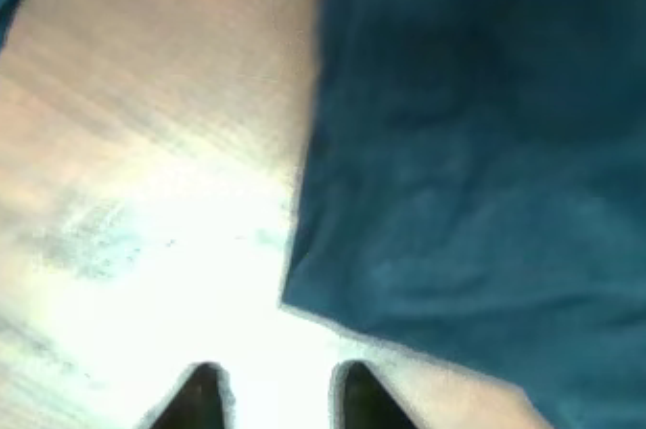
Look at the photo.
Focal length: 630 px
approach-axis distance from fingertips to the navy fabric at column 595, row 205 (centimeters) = 9
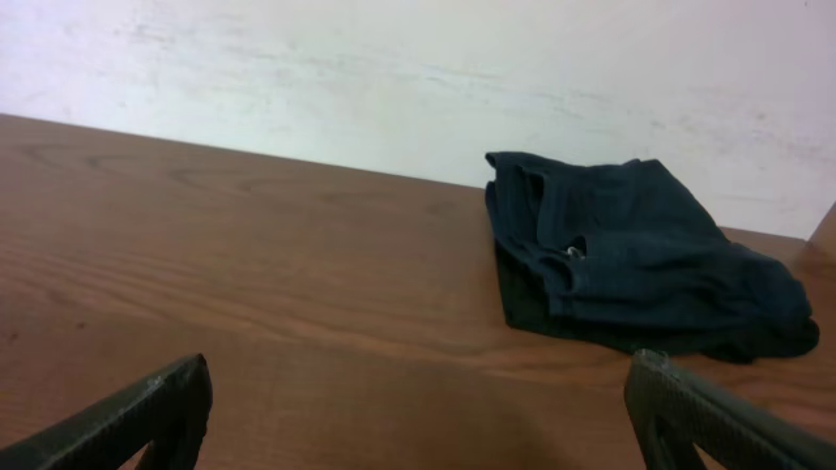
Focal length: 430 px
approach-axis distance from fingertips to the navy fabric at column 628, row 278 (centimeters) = 23
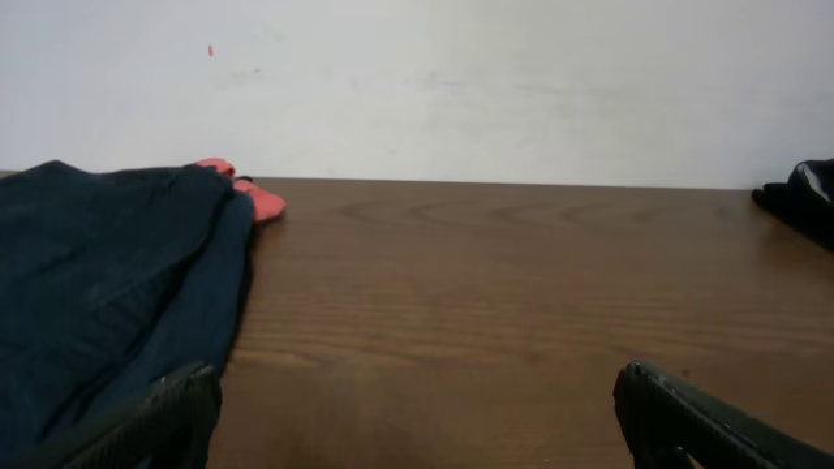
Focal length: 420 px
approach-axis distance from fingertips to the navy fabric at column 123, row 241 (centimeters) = 26
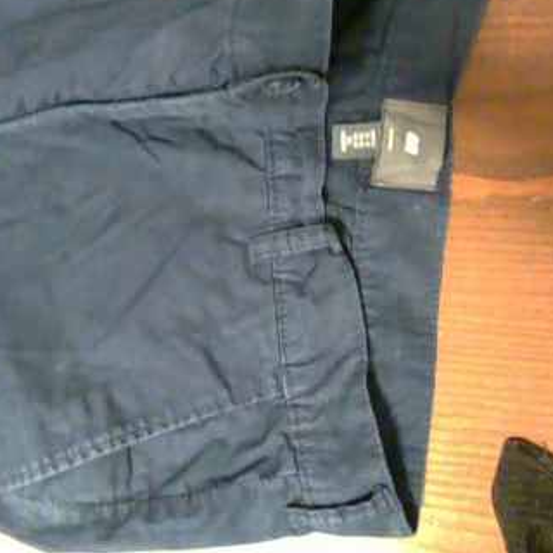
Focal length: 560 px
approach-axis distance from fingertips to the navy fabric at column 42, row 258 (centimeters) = 21
